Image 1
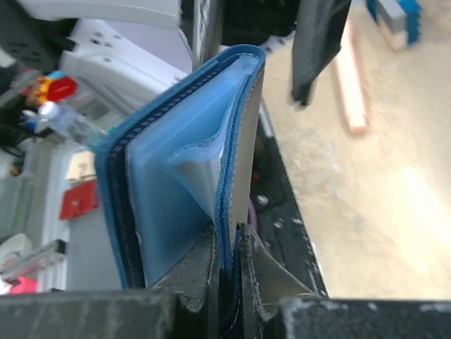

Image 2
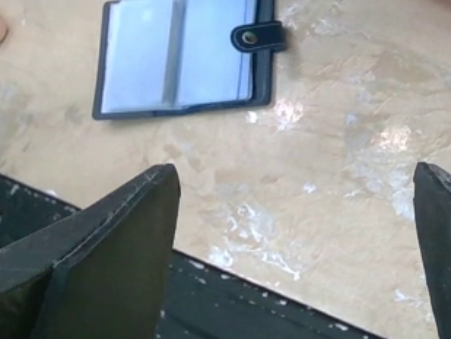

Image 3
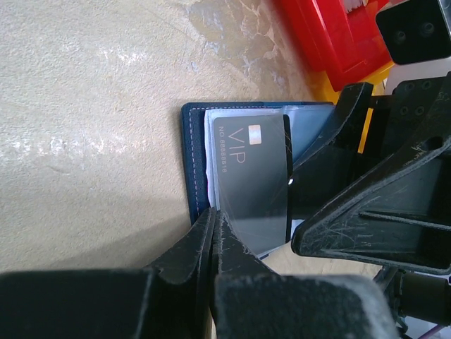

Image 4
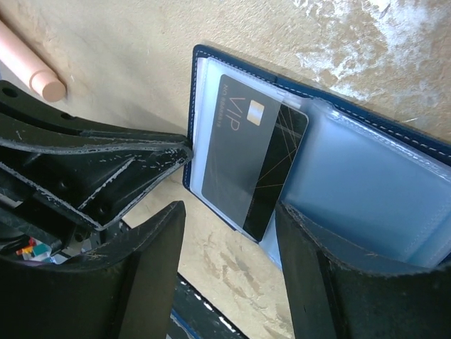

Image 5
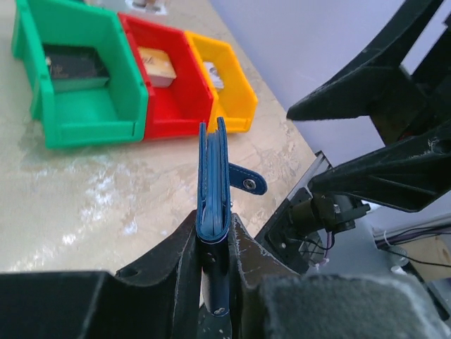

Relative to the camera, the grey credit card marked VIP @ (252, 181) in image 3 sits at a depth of 16.0 centimetres.
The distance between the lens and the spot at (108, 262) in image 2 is 10.2 centimetres.
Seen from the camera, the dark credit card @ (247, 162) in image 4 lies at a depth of 15.2 centimetres.
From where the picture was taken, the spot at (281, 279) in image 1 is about 8.3 centimetres away.
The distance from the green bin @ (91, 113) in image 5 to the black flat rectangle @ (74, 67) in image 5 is 6.2 centimetres.
